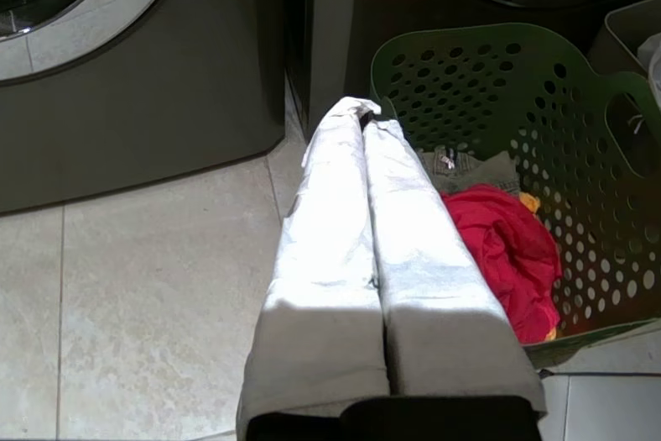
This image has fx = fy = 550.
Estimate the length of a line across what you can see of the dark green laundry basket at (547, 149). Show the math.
Physical size ~ 38.4 cm
Opposite edges: (471, 26), (652, 320)
Apparent size = sqrt((652 - 471)**2 + (320 - 26)**2) = 345 px
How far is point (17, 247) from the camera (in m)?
0.821
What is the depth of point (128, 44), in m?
0.642
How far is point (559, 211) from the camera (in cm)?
72.6
